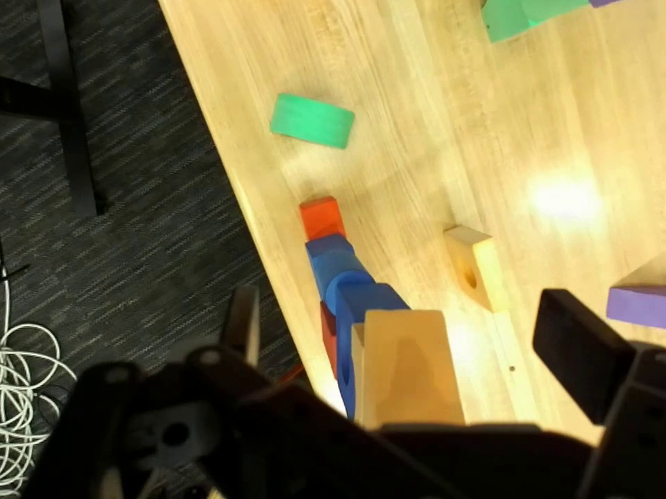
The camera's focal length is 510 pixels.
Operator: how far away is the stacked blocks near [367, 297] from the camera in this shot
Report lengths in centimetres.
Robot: The camera is 31.7 centimetres from the stacked blocks near [367, 297].
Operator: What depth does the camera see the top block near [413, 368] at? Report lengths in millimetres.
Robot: The depth is 224 millimetres.
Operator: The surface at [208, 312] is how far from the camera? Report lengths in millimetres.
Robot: About 1516 millimetres.
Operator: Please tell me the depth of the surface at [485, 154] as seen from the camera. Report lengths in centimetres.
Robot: 55.3 centimetres from the camera.
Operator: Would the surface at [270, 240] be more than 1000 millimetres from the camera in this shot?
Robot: No
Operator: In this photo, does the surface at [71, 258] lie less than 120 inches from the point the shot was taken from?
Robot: Yes
